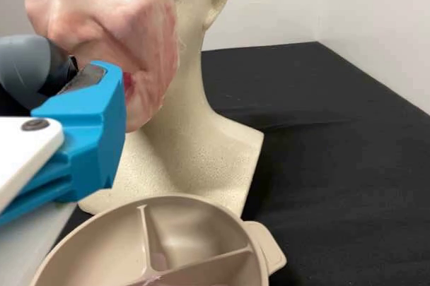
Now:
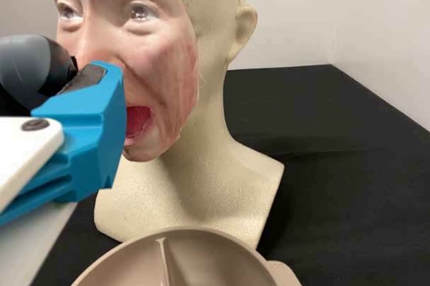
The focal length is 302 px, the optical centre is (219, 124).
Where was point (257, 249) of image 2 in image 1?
[240, 216]
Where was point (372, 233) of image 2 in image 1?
[348, 197]
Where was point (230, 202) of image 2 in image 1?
[213, 170]
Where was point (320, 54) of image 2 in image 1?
[306, 30]
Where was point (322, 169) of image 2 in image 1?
[304, 140]
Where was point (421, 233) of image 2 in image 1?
[394, 195]
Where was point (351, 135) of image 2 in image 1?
[333, 109]
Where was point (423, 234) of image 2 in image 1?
[397, 196]
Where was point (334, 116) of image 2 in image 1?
[318, 91]
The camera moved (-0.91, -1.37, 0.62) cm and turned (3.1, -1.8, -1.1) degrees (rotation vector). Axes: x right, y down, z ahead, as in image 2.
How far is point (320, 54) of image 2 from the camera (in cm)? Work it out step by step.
In image 1: (306, 30)
Lens distortion: small
Without the rotation = (306, 30) rotated by (-3.1, 1.8, 1.1) degrees = (317, 49)
Shift in y = 49 - 54 = -5 px, too small to triangulate
Depth by eye ≈ 91.6 cm
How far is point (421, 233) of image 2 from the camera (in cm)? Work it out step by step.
In image 1: (394, 195)
Lens distortion: too large to triangulate
Depth by eye ≈ 33.6 cm
